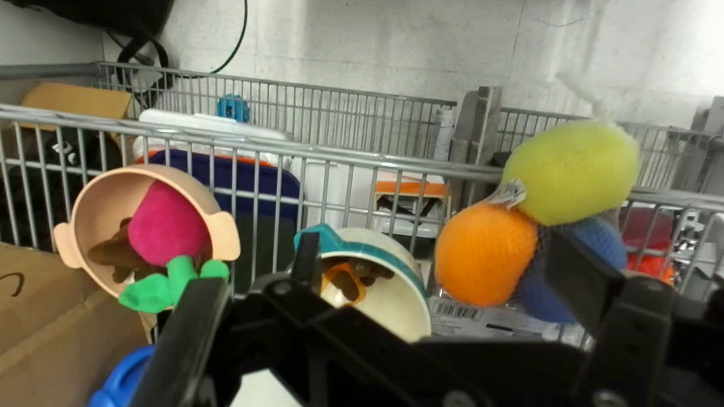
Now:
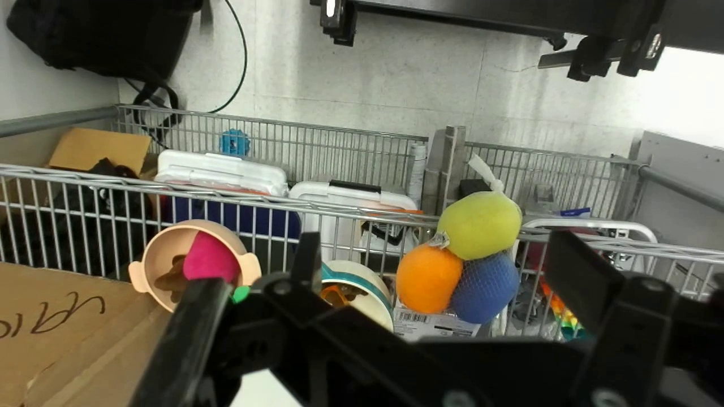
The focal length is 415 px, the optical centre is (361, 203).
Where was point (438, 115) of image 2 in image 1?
[467, 78]
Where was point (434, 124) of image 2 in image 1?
[461, 90]
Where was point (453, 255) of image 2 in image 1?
[527, 217]
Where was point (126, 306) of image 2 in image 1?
[52, 286]
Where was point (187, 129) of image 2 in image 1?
[178, 92]
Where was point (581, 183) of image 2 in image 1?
hidden
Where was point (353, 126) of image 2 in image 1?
[368, 90]
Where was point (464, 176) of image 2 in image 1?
[498, 147]
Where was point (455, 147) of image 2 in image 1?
[489, 111]
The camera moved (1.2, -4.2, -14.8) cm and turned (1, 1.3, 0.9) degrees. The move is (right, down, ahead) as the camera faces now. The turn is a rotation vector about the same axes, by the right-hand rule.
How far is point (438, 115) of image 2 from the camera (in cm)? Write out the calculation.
Match in image 1: (467, 78)
Lens distortion: small
Corrected for the turn = (467, 78) rotated by (-1, -1.3, -0.9) degrees = (455, 85)
Disparity in y = 85 − 115 = -30 px
Pixels from centre = 85 − 203 = -118 px
Depth = (focal length × move down − pixels from centre × move ahead) ÷ disparity = (415 × (-4.2) − (-118) × (-14.8)) ÷ (-30) = (-1743 − 1746.4) ÷ (-30) = -3489.4 ÷ (-30) = 116.3 cm
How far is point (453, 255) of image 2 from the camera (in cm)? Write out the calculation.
Match in image 1: (527, 217)
Lens distortion: small
Corrected for the turn = (527, 217) rotated by (-1, -1.3, -0.9) degrees = (517, 222)
Disparity in x = 517 − 453 = 64 px
Pixels from centre = 517 − 361 = 156 px
Depth = (focal length × move right − pixels from centre × move ahead) ÷ disparity = (415 × 1.2 − 156 × (-14.8)) ÷ 64 = (498 − (-2308.8)) ÷ 64 = 2806.8 ÷ 64 = 43.9 cm
